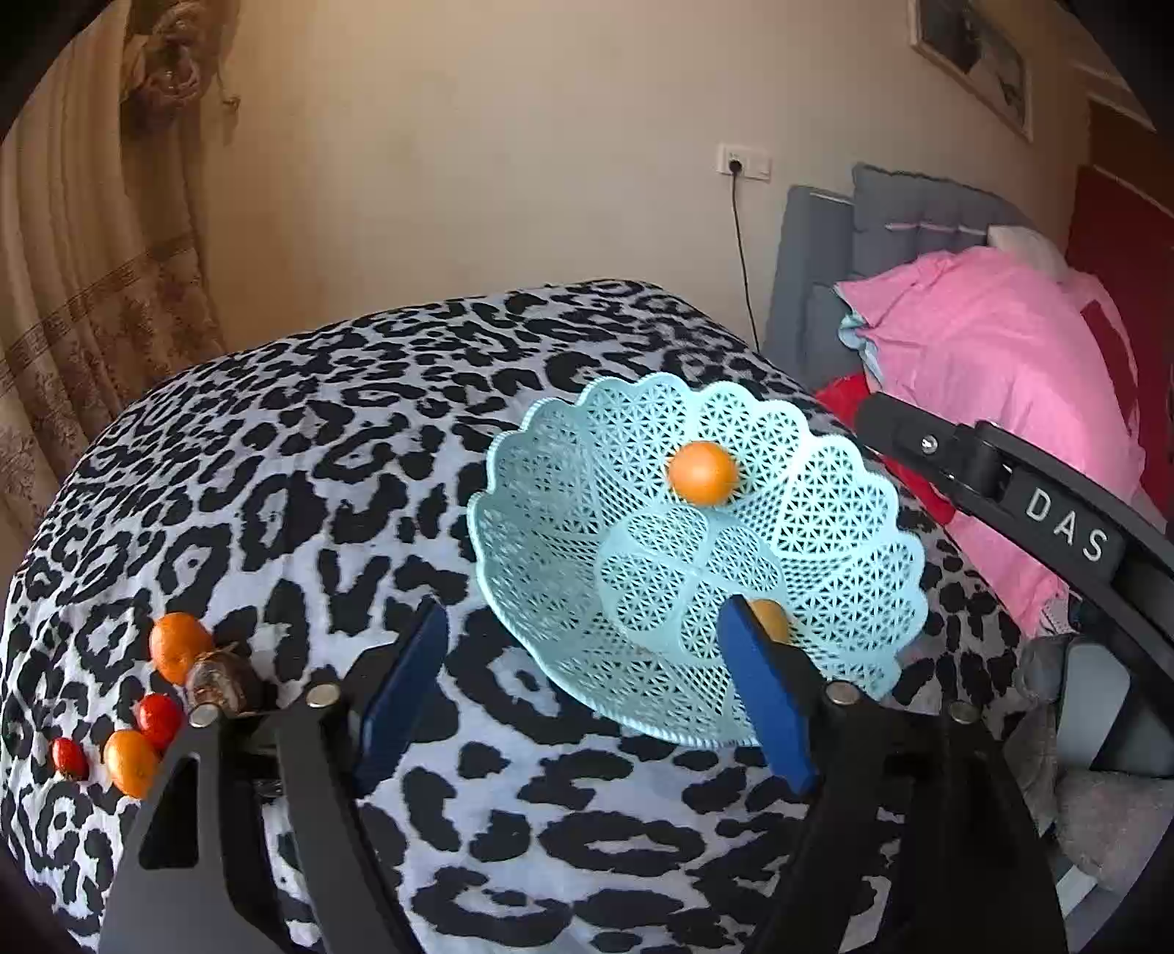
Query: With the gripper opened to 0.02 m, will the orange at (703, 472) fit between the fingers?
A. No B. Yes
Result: A
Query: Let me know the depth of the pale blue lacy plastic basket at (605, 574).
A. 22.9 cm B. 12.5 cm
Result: A
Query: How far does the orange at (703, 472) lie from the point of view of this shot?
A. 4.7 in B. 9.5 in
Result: B
